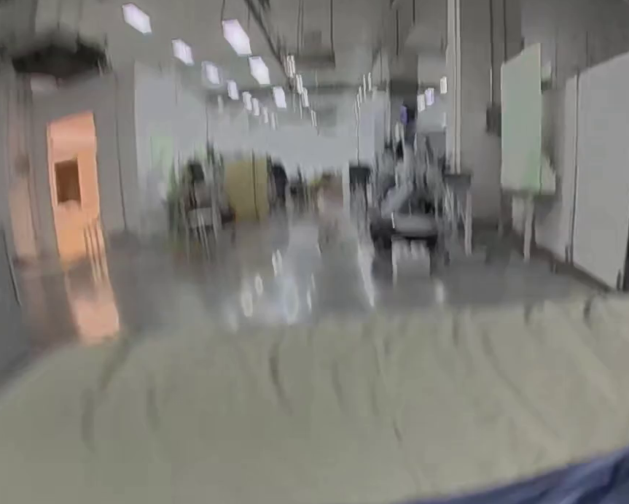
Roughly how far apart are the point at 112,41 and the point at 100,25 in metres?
0.413

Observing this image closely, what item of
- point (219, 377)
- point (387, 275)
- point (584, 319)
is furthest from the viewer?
point (387, 275)

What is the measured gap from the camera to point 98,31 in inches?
258.63

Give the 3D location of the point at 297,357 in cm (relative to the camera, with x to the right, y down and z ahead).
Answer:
(-4.0, 21.8, 85.2)

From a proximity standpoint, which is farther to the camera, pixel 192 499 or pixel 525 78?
pixel 525 78

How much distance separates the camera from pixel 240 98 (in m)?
7.610

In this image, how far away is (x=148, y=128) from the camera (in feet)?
23.216

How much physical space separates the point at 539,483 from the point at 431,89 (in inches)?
323.03

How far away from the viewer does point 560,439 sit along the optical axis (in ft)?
1.562

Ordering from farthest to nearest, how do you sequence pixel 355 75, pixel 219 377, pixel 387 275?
pixel 355 75, pixel 387 275, pixel 219 377

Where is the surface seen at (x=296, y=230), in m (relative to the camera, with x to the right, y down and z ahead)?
(-0.283, -0.337, 6.402)

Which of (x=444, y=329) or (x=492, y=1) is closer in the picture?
(x=444, y=329)

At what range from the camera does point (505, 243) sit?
454.5 cm

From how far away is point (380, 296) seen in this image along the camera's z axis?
9.959 feet

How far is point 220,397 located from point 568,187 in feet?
12.219

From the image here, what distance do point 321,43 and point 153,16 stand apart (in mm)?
3284

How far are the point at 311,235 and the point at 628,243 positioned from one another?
4.111 meters

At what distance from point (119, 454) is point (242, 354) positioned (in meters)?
0.380

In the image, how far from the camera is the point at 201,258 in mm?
5074

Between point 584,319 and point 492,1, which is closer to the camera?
point 584,319

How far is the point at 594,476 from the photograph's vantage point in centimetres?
36.4

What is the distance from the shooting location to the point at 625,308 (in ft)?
3.124

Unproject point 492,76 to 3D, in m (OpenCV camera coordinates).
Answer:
(2.520, -2.768, 5.607)
